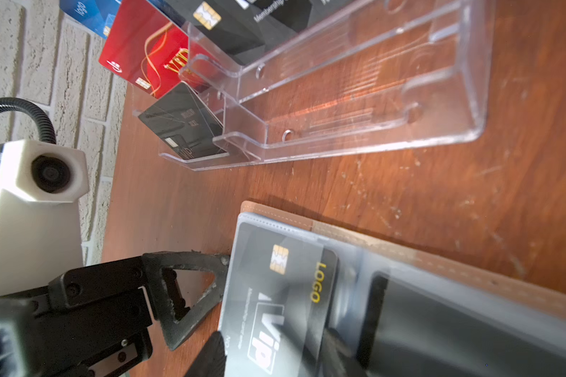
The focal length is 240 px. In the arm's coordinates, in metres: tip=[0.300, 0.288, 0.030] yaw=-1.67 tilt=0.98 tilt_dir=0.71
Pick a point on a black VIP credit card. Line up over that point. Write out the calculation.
Black VIP credit card: pixel (276, 295)
Where the gripper would land: (290, 336)
Error right in the picture ≈ -0.010 m
Error up in the picture ≈ 0.014 m
Picture right, in the arm's axes = (cos(yaw), sin(yaw)) = (cos(-1.67), sin(-1.67)) = (-0.099, -0.995)
Picture up, in the arm's axes = (-sin(yaw), cos(yaw)) = (0.995, -0.099)
Move = error right × picture right + error up × picture up = -0.010 × (-0.099, -0.995) + 0.014 × (0.995, -0.099) = (0.015, 0.009) m
Goal = tip + move = (0.300, 0.288) + (0.015, 0.009) = (0.315, 0.297) m
Distance to move = √(0.015² + 0.009²) = 0.017 m
Already lined up (within 0.02 m)? 0.017 < 0.02, so yes
